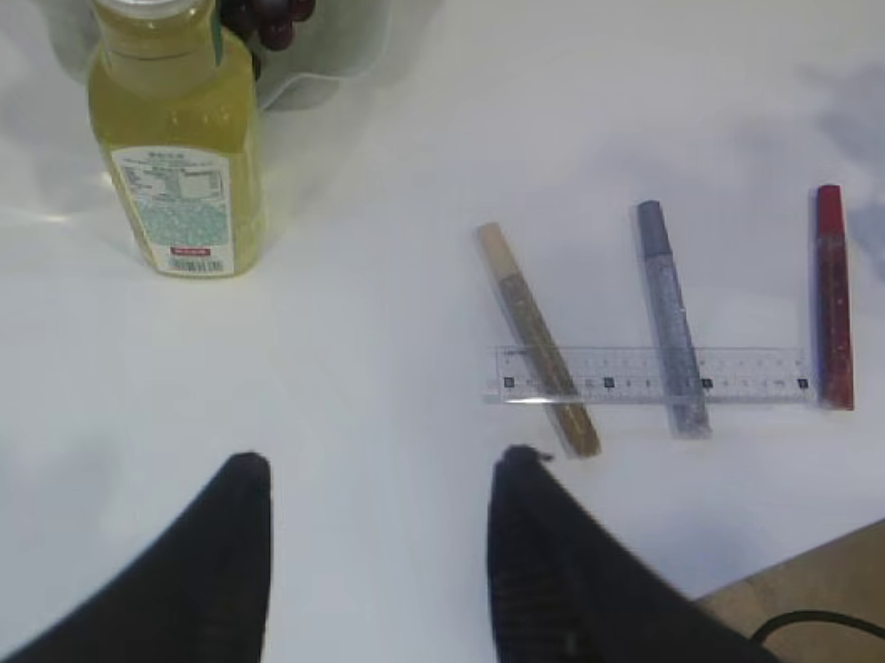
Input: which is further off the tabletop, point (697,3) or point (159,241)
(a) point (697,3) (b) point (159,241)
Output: (b) point (159,241)
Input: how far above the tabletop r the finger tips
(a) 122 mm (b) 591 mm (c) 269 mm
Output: (c) 269 mm
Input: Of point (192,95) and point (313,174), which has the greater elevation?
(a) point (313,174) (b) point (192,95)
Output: (b) point (192,95)
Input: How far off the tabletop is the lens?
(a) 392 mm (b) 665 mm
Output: (a) 392 mm
